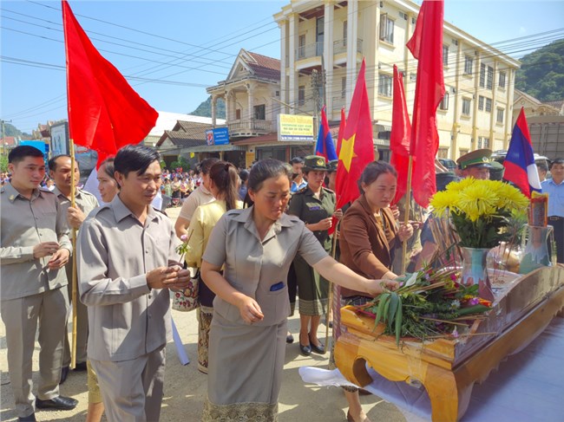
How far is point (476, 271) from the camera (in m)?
1.525
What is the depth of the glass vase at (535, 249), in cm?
187.7
